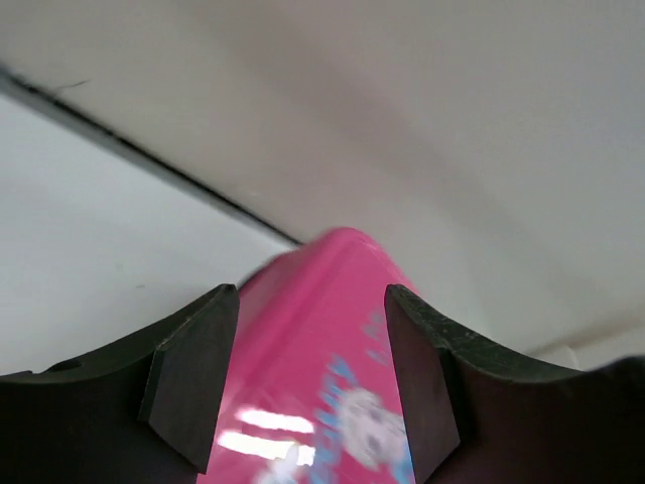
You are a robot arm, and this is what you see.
### Left/right offset of the pink shell near (x=302, y=425) with respect to the end effector? Use a full sentence.
The left-right offset of the pink shell near (x=302, y=425) with respect to the end effector is 0.9cm to the left.

